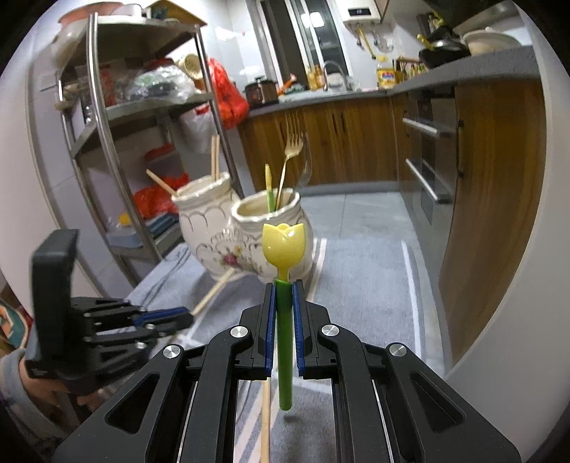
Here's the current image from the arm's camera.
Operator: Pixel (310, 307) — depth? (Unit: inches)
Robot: around 3.9 inches
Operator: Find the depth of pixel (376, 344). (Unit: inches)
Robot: around 6.6 inches
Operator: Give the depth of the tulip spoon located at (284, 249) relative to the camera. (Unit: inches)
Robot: around 4.6 inches
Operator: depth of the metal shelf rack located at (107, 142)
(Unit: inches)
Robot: around 15.5 inches
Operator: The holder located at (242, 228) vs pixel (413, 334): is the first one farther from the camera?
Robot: yes
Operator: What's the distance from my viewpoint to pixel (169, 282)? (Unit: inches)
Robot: around 12.7 inches
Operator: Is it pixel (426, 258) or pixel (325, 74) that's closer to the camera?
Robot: pixel (426, 258)
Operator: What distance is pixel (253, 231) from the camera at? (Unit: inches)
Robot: around 9.0 inches
